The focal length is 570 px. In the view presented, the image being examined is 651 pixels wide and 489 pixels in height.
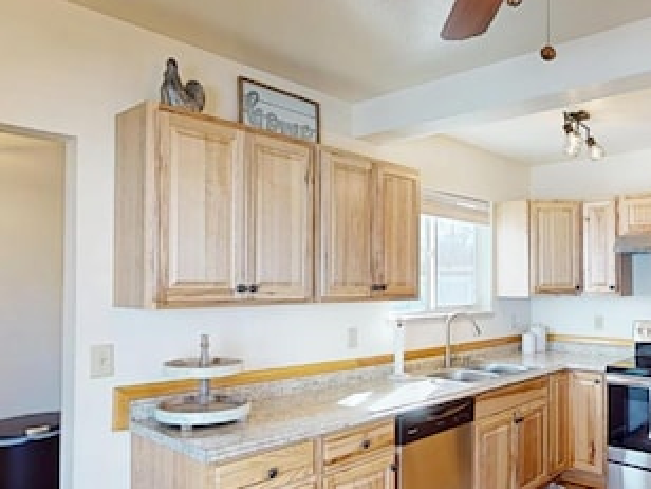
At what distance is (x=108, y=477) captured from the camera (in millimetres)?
2343

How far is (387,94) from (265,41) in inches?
30.6

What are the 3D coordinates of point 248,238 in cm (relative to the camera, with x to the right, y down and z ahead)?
(-29, -2, 246)

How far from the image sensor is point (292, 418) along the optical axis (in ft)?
7.84

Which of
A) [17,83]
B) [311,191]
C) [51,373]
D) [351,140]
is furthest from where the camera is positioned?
[51,373]

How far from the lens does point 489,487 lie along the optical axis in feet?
9.99

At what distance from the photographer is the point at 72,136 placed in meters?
2.37

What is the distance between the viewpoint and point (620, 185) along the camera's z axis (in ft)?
13.4

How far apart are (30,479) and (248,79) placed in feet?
7.89

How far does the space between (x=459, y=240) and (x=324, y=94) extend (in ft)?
5.44

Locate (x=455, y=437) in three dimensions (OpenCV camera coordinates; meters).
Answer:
(0.68, 1.00, 2.81)

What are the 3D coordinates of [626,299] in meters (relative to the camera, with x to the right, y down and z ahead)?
(2.33, 0.42, 4.00)

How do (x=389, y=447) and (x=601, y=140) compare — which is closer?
(x=389, y=447)

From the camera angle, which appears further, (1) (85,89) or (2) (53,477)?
(2) (53,477)

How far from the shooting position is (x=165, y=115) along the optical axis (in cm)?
227

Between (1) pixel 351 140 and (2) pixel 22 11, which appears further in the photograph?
(1) pixel 351 140

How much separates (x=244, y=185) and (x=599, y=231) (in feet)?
9.04

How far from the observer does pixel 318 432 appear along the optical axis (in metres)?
2.20

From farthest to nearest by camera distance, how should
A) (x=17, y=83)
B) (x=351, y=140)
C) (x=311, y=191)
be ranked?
(x=351, y=140) → (x=311, y=191) → (x=17, y=83)

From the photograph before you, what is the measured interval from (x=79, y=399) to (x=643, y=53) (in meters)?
2.48

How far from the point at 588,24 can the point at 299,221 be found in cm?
145

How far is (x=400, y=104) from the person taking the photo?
299cm

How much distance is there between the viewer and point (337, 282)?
109 inches
